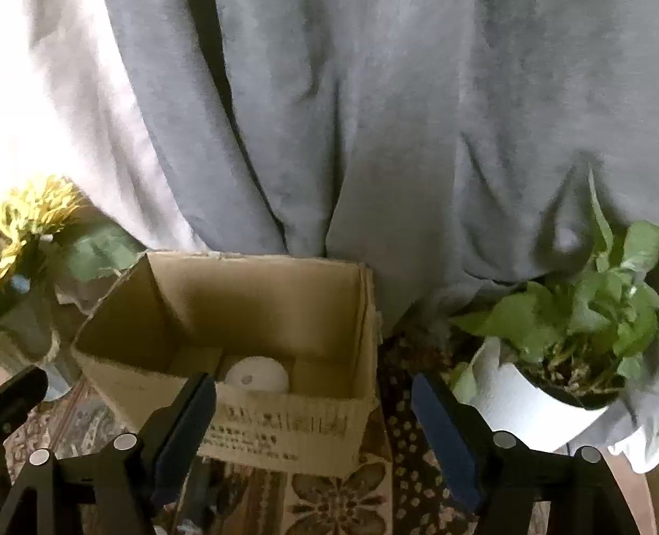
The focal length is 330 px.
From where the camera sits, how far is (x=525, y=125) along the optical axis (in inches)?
8.66

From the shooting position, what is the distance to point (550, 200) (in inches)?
9.59

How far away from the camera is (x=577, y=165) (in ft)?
0.638

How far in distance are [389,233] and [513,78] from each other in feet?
0.588

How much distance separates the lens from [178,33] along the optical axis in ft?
0.582

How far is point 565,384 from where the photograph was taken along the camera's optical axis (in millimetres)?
201

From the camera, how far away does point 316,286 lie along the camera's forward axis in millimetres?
310

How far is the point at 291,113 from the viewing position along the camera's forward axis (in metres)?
0.242

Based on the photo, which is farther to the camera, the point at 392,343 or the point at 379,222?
the point at 392,343

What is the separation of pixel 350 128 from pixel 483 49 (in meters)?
0.147

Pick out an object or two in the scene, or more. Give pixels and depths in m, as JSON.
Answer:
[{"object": "grey curtain", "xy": [361, 108], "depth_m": 0.198}, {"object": "potted green plant", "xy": [574, 342], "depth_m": 0.205}]

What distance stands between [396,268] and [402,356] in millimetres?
137

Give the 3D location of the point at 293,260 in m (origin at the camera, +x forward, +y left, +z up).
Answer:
(0.298, 0.033, 0.006)

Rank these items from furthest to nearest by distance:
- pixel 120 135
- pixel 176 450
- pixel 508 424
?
pixel 120 135 → pixel 508 424 → pixel 176 450

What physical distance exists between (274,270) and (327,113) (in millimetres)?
150

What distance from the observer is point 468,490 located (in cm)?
6.1

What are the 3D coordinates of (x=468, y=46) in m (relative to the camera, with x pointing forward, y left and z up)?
(0.219, -0.123, 0.194)

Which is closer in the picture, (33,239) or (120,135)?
(33,239)
